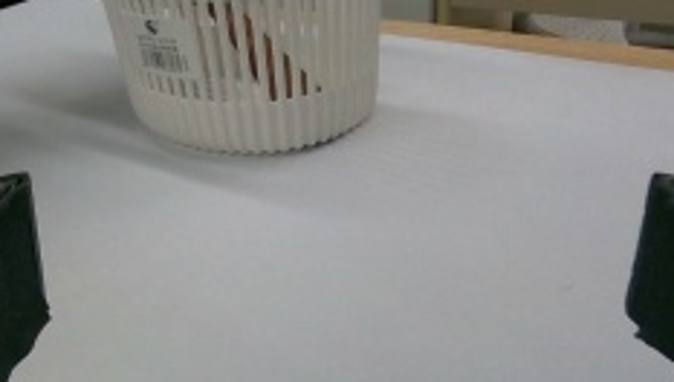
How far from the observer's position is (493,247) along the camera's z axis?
25.1 centimetres

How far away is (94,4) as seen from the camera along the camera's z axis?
609 mm

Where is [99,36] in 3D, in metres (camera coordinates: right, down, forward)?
(-0.204, -0.133, 0.519)

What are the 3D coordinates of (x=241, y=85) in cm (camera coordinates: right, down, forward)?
(-4.6, -5.0, 29.6)

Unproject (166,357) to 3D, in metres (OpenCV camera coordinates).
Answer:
(-0.057, 0.055, 0.207)

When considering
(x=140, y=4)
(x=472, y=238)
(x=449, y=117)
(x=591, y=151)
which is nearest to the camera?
(x=472, y=238)

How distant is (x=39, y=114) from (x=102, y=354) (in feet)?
0.753

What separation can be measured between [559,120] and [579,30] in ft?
5.263

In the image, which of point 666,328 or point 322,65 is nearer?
point 666,328

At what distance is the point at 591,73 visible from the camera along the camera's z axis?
393mm

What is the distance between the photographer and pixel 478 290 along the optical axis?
0.755 ft

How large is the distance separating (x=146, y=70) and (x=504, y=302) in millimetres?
202

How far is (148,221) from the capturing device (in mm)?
275

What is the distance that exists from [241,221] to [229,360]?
0.080 m

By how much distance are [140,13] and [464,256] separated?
183mm

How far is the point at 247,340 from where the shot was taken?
213 millimetres

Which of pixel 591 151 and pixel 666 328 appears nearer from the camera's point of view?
pixel 666 328

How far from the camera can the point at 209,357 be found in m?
0.206

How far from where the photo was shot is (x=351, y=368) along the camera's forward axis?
0.201 meters

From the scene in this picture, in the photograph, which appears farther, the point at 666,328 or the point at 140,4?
the point at 140,4

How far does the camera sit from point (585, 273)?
23.6cm

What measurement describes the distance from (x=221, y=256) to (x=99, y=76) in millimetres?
244

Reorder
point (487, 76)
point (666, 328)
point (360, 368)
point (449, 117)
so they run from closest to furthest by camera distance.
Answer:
point (666, 328) < point (360, 368) < point (449, 117) < point (487, 76)
